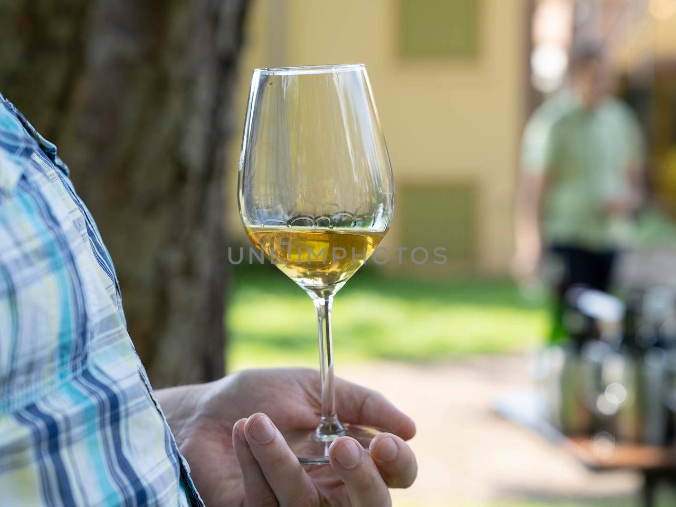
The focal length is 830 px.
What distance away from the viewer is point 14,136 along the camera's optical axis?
2.04 feet

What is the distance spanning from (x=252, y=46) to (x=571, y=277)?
6768 millimetres

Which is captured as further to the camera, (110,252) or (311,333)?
(311,333)

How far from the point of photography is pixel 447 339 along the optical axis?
6.92 m

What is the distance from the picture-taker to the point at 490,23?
11.1m

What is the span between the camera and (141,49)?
74.1 inches

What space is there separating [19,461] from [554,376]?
2.27 m

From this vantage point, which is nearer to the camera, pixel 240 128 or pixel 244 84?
pixel 240 128

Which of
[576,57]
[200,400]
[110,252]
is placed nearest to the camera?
[200,400]

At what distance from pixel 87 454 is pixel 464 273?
1066cm

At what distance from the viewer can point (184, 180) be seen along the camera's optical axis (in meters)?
1.93

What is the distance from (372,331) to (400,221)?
3.92 meters

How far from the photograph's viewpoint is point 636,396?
240 cm

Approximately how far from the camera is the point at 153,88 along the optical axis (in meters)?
1.89

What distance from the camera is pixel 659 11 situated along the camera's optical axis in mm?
11621

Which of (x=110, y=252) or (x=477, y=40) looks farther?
(x=477, y=40)

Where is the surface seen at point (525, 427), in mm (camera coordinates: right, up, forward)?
(634, -591, 2818)

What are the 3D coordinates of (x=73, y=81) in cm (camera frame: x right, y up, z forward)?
(-59, 38, 185)

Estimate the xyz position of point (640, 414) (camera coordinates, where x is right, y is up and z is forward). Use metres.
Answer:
(0.86, -0.46, 2.38)

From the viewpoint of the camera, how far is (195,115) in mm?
1931

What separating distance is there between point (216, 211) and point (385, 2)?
381 inches

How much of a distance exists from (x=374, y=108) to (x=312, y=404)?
0.39m

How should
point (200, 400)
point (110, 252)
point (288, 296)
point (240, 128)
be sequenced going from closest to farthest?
point (200, 400), point (110, 252), point (240, 128), point (288, 296)
